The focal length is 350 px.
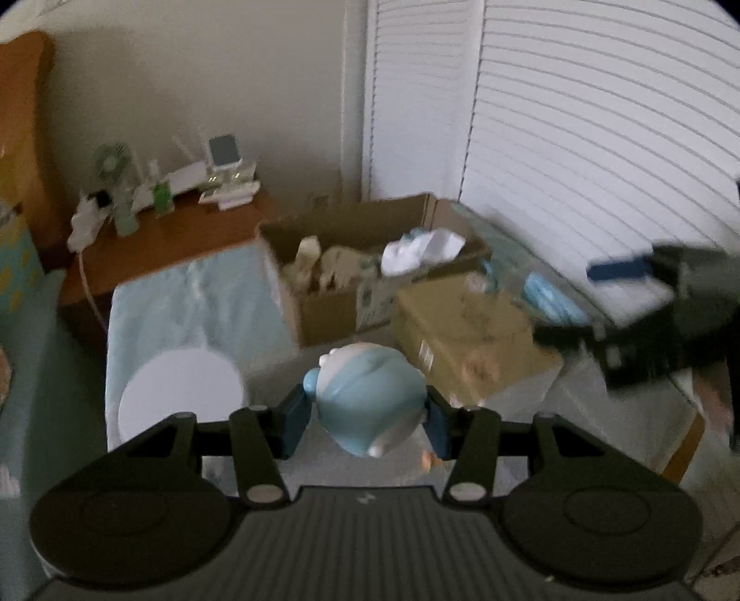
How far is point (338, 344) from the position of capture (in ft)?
1.07

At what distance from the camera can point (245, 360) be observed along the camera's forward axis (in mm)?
307

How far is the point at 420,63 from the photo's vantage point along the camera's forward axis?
592mm

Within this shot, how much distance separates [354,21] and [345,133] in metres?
0.35

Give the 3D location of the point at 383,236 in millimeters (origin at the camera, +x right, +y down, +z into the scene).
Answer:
(22, -94, 435)

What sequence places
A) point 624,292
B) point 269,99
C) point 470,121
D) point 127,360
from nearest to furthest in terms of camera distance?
point 127,360
point 624,292
point 470,121
point 269,99

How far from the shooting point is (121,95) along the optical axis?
55.4 centimetres

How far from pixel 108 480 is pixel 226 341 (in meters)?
0.28

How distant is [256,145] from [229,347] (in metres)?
0.72

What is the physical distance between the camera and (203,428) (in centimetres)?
8.9

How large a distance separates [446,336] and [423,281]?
83 millimetres

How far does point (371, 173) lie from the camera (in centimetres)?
95.7

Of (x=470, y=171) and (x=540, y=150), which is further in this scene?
(x=470, y=171)

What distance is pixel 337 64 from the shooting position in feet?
2.53

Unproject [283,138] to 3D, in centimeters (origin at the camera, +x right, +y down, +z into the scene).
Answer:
(-22.9, -47.6, 85.5)

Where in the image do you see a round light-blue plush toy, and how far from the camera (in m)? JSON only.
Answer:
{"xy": [370, 393], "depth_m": 0.118}

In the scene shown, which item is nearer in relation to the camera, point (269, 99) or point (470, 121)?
point (470, 121)

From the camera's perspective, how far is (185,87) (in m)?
0.63
